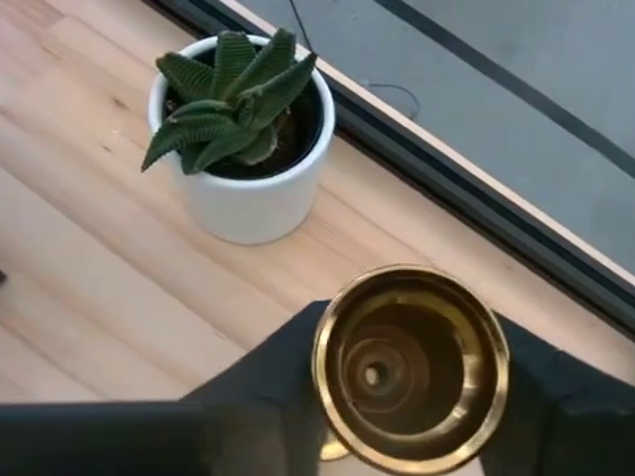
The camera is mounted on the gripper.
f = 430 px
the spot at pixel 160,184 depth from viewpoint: 246 millimeters
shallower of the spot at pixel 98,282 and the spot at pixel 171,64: The spot at pixel 171,64
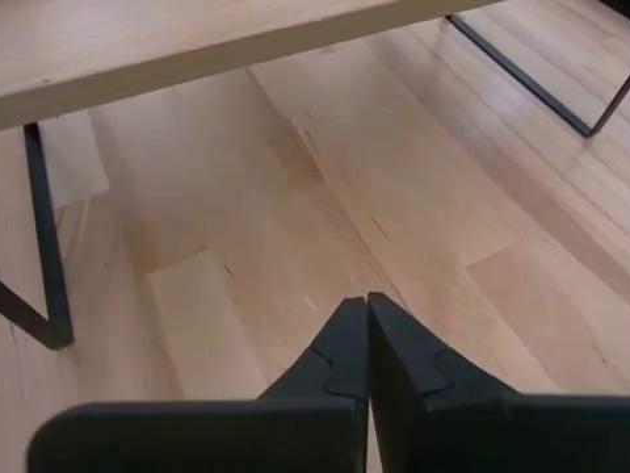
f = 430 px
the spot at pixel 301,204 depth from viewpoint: 295 millimeters
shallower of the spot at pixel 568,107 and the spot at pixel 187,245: The spot at pixel 187,245
